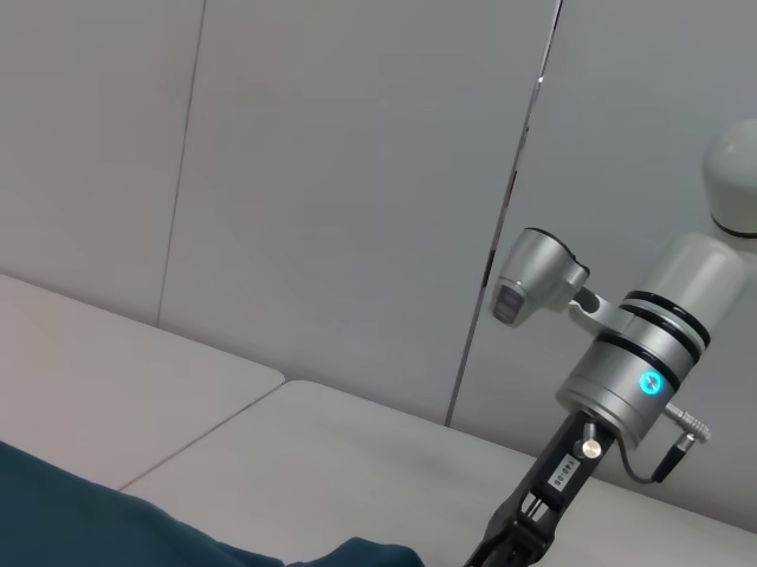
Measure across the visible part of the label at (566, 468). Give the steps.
Physical span ≈ 2.2 cm
Endpoints: (554, 486), (574, 457)
Span in the image = √((574 - 554)² + (486 - 457)²) = 35 px
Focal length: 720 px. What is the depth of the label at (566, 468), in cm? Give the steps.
Distance from the camera = focal length × physical span / span in the image = 720 × 2.2 / 35 = 45.3 cm
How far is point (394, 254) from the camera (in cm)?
81.0
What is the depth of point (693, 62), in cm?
69.2
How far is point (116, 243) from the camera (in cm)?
91.4
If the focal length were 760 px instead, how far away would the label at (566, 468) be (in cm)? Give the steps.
Distance from the camera = focal length × physical span / span in the image = 760 × 2.2 / 35 = 47.8 cm
